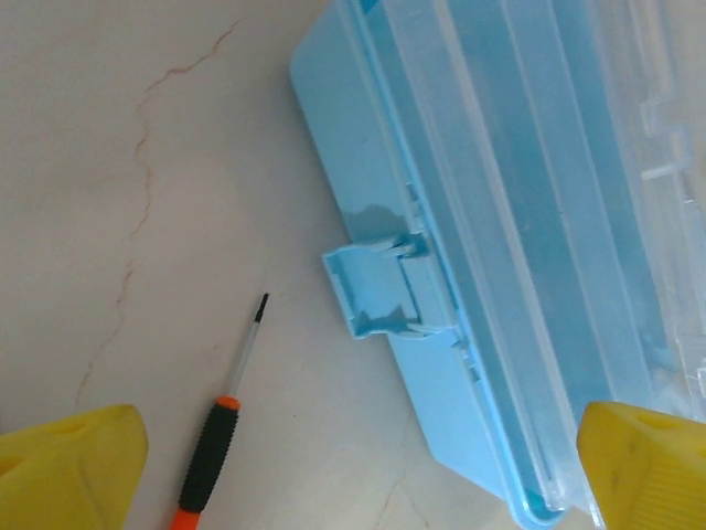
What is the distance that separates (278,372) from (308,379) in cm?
1.7

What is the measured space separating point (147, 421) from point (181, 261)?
69 millimetres

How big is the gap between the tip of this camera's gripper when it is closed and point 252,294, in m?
0.127

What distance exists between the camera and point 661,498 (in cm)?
7.0

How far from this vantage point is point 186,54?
20.2 cm

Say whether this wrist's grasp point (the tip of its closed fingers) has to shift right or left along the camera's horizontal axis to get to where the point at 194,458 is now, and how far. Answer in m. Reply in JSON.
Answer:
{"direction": "left", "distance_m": 0.068}

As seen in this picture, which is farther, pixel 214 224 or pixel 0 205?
pixel 214 224

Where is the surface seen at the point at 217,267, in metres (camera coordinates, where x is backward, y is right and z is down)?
(-0.201, -0.063, 0.002)

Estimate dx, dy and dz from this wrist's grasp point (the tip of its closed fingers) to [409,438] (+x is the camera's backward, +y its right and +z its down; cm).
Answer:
(-15.5, 3.1, 6.5)

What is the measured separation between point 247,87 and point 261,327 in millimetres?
119

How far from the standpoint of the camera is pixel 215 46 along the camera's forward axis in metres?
0.210

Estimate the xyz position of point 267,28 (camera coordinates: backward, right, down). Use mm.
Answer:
(-226, -45, -124)

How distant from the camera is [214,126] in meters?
0.206

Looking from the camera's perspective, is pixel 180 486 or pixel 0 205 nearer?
pixel 0 205

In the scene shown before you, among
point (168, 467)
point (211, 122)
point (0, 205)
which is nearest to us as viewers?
point (0, 205)

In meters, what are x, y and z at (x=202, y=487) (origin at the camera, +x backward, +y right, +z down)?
(-0.178, -0.063, 0.092)

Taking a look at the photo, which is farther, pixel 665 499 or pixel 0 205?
pixel 0 205

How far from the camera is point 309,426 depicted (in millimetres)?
217

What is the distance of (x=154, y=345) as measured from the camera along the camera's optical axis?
0.183 metres

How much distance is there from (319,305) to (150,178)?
100 mm

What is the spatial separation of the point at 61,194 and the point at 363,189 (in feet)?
0.401

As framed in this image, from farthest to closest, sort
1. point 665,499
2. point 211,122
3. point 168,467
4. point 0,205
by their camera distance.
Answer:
1. point 211,122
2. point 168,467
3. point 0,205
4. point 665,499

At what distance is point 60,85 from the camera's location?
17.4 centimetres

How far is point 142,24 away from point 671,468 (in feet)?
0.777

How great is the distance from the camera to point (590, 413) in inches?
3.54

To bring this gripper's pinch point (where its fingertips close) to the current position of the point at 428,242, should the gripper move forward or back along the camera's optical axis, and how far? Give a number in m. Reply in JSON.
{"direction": "forward", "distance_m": 0.065}

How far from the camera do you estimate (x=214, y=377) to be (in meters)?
0.195
